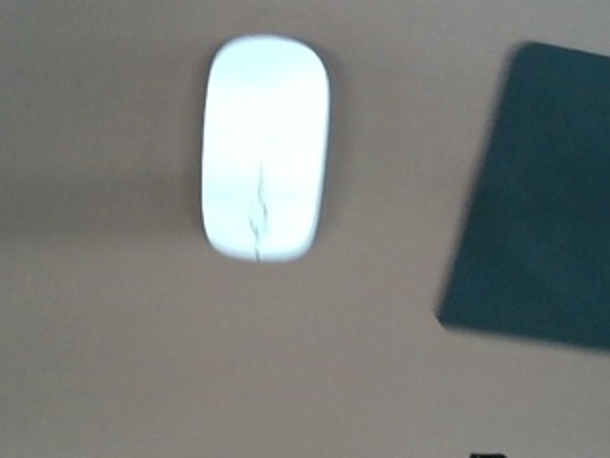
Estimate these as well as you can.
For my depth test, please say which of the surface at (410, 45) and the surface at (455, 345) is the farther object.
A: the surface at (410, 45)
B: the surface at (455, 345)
B
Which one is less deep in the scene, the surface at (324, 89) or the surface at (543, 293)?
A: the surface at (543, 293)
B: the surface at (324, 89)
B
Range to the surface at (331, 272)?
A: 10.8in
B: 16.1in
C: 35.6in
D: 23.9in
B
